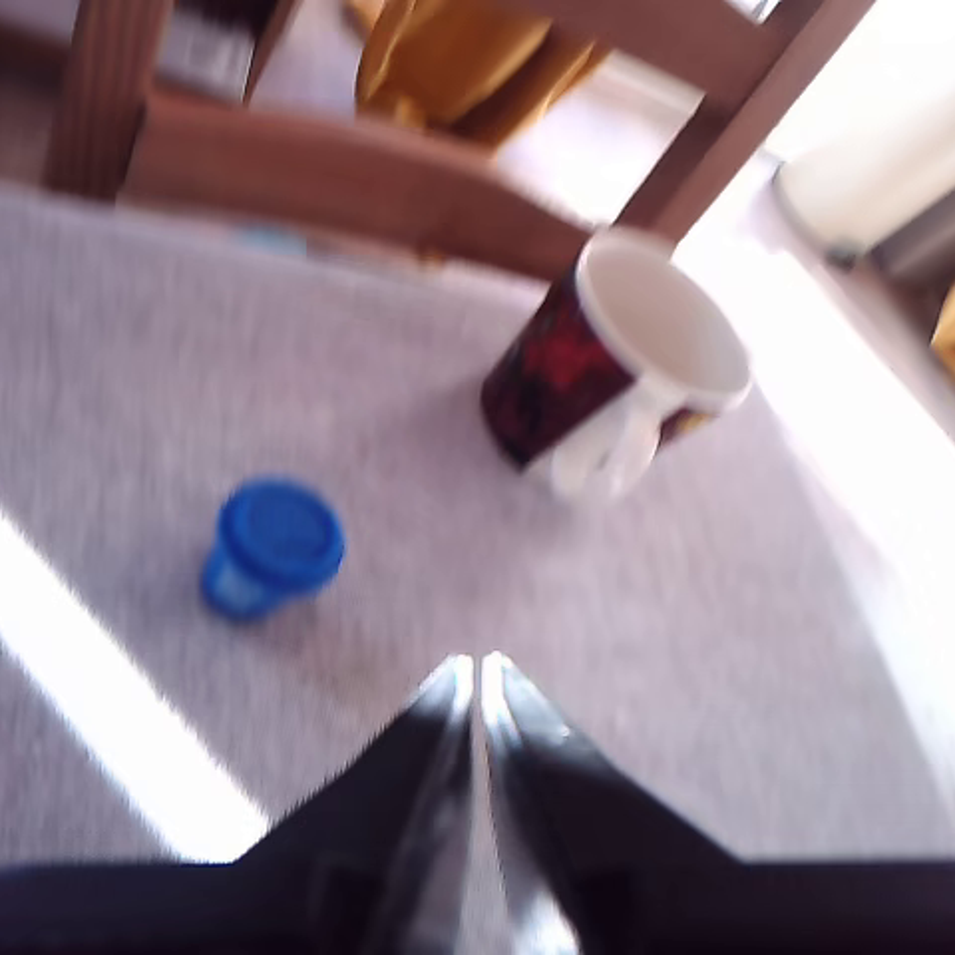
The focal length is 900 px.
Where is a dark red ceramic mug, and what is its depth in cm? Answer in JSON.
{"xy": [625, 359], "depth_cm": 31.6}
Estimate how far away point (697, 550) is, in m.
0.40
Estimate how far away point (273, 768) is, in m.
0.26
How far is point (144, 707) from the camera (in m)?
0.25
